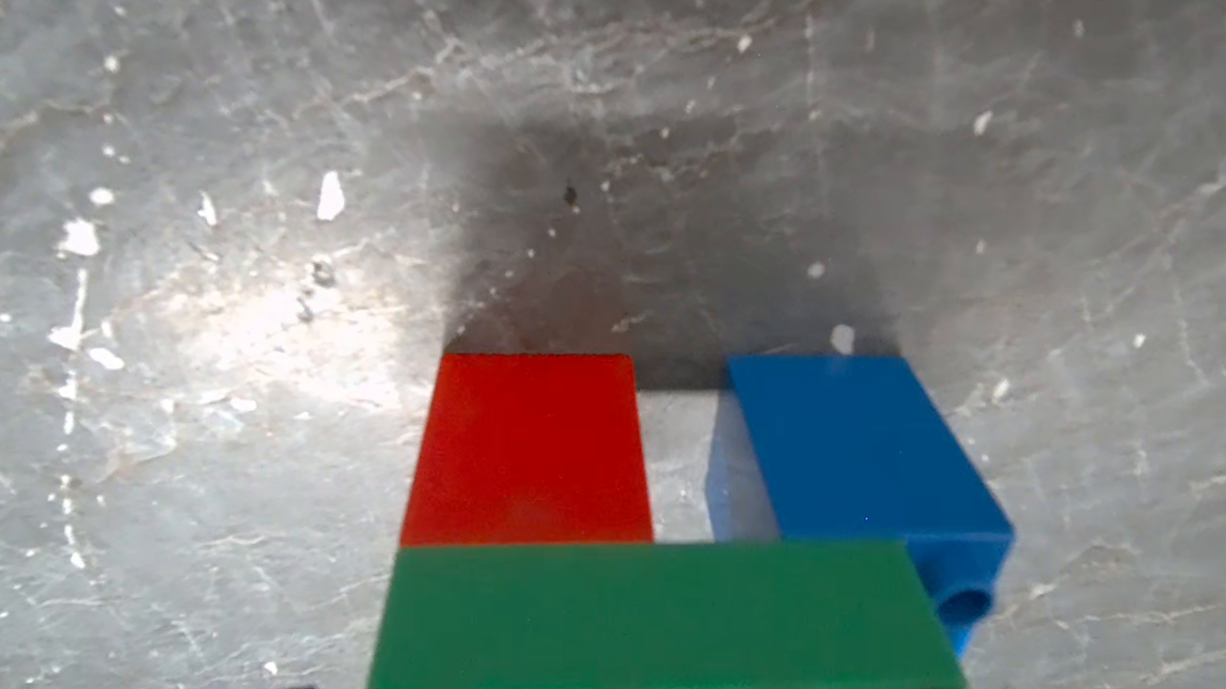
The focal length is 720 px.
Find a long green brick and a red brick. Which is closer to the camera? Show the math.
Long green brick: pixel (667, 676), depth: about 7.4 cm
Red brick: pixel (527, 452), depth: about 10.3 cm
Compare the depths: 7.4 < 10.3
Closer: long green brick
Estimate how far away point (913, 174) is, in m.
0.109
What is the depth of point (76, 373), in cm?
11.6
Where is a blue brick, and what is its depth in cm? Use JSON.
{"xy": [861, 452], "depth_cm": 10.6}
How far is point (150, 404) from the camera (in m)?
0.121
